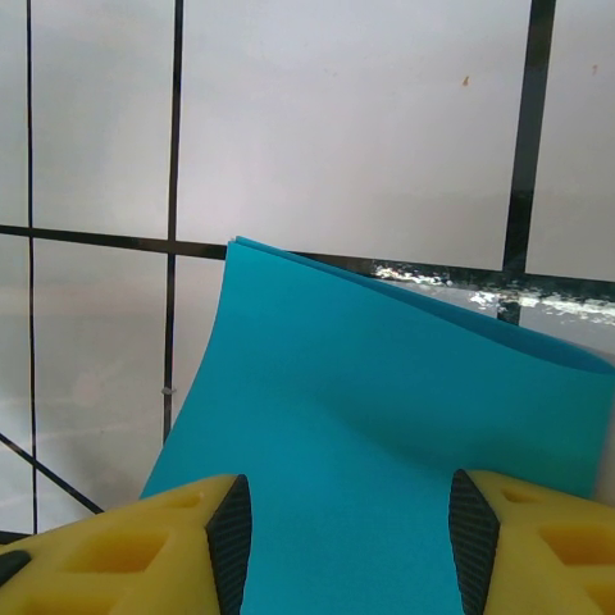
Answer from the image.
Operator: How far forward, along the gripper's axis, is the thin cyan-blue paper sheet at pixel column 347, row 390 from the tips of the jaws in cm? Reply in plain English.
Robot: Around 2.1 centimeters to go.
Operator: In tool terms, how much left/right and up/down until the tool tip points at the thin cyan-blue paper sheet in cm? Reply in plain English.
Robot: It needs 0.1 centimeters to the left and 1.0 centimeters up.
